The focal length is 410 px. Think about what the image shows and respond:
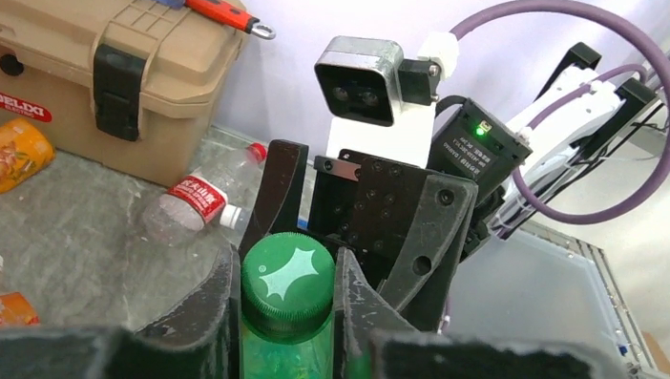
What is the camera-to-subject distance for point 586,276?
844 millimetres

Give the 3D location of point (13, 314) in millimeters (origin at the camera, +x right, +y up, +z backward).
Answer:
(-289, -112, -349)

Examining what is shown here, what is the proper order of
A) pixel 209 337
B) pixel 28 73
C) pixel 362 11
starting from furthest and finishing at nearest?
pixel 362 11 → pixel 28 73 → pixel 209 337

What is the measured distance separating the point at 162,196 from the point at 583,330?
725mm

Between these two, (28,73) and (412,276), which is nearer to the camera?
(412,276)

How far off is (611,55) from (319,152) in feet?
1.591

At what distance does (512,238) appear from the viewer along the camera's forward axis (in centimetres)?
83.1

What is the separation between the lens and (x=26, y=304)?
0.359m

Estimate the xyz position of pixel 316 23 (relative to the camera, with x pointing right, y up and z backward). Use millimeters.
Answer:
(-29, 250, -630)

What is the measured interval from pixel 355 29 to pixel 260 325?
1.928 feet

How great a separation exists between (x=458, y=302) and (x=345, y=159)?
1.629ft

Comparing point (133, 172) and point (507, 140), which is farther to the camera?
point (133, 172)

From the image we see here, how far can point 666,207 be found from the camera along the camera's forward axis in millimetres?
959

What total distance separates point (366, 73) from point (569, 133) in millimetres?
275

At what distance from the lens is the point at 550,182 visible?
2.401ft

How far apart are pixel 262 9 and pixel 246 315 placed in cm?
61.5

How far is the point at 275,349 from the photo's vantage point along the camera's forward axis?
12.1cm

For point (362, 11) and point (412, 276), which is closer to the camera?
point (412, 276)

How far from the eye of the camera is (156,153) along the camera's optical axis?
523 millimetres

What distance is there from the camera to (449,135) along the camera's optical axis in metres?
0.273

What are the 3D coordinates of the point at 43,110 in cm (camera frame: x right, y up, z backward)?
(-36.2, 9.8, -49.3)

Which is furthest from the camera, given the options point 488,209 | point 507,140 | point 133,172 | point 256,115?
point 256,115

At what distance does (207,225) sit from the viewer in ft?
1.854
